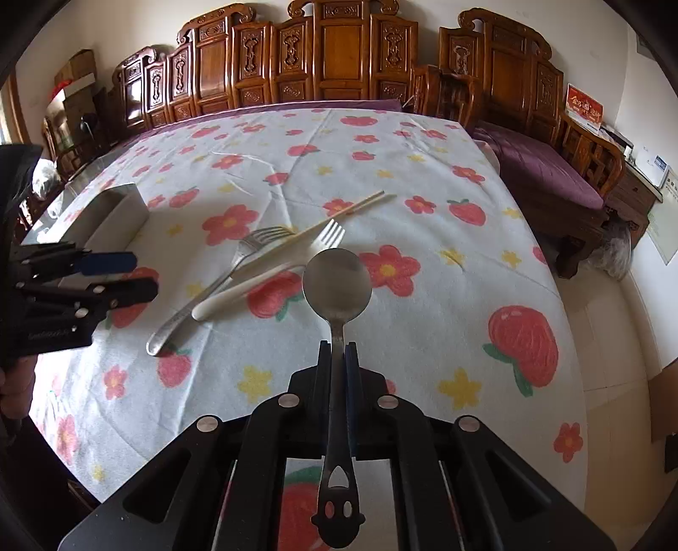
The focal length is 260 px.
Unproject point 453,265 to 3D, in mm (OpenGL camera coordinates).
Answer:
(108, 19, -225)

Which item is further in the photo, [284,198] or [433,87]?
[433,87]

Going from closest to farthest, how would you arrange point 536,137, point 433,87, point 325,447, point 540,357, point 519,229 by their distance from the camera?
point 325,447, point 540,357, point 519,229, point 433,87, point 536,137

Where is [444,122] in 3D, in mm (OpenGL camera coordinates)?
(259, 394, -501)

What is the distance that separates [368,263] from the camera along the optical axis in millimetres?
228

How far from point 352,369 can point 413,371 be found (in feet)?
0.288

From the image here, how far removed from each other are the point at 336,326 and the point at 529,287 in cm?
20.3

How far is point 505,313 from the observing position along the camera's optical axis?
19.3 centimetres

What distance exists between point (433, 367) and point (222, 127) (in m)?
0.670

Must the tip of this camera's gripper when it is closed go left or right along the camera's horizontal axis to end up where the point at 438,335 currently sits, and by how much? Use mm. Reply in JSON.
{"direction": "right", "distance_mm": 75}

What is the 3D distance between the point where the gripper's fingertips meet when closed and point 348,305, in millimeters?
34

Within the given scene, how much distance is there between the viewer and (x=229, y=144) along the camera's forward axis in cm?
42.6

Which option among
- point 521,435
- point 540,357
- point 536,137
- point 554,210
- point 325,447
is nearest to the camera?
point 325,447

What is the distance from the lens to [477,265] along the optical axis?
0.738 feet

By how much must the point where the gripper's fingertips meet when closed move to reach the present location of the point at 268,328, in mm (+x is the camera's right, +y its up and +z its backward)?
(-54, 4, -62)

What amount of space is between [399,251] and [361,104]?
100.4 cm

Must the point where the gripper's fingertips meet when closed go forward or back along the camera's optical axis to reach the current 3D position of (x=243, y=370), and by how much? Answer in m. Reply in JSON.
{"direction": "forward", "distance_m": 0.042}

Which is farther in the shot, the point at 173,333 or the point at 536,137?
the point at 536,137

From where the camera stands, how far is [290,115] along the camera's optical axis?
1.724 ft

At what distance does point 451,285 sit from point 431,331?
52 millimetres

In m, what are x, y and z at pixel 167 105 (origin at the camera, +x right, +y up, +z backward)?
(-1.046, 1.107, -1.052)

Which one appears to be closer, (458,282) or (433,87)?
(458,282)

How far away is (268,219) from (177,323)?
0.144 metres

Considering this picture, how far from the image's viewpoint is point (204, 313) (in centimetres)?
19.4

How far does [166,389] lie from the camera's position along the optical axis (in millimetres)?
158

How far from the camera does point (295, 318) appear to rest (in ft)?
0.644

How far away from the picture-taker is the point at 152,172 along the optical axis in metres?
0.398
